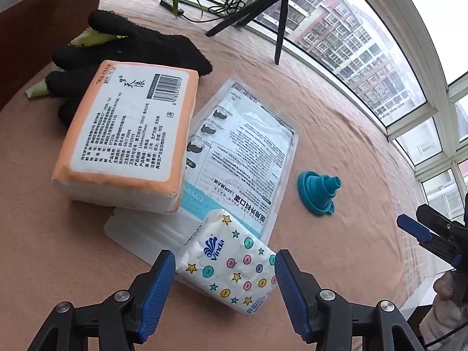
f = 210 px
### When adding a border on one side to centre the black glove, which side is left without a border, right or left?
Right

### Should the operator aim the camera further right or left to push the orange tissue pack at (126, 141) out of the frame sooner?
Right

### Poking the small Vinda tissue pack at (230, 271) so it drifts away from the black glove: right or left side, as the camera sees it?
Left

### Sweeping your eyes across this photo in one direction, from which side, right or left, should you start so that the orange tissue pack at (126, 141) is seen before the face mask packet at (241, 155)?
Left

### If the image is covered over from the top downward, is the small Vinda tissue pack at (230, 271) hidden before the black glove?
No

